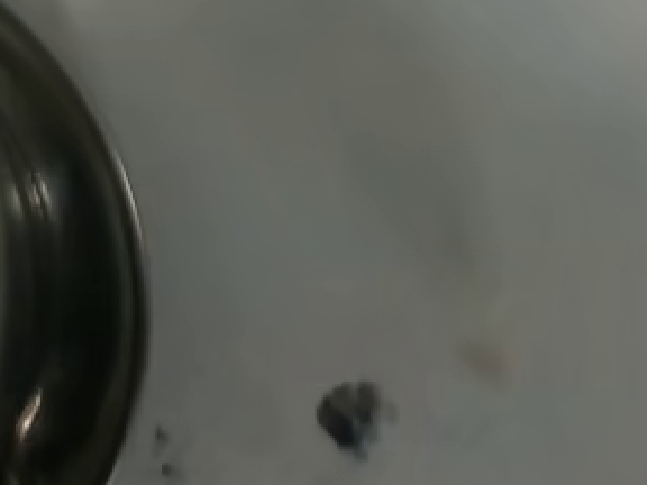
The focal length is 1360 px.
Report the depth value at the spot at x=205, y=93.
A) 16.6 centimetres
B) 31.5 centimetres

A

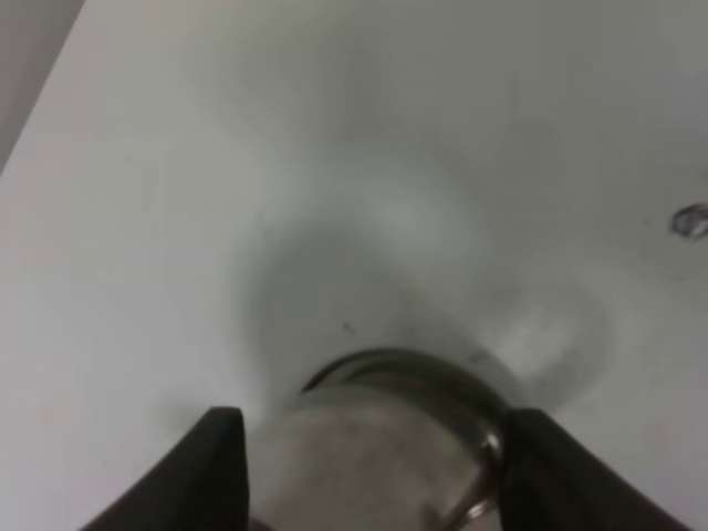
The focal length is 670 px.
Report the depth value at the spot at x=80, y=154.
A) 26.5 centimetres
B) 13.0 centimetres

A

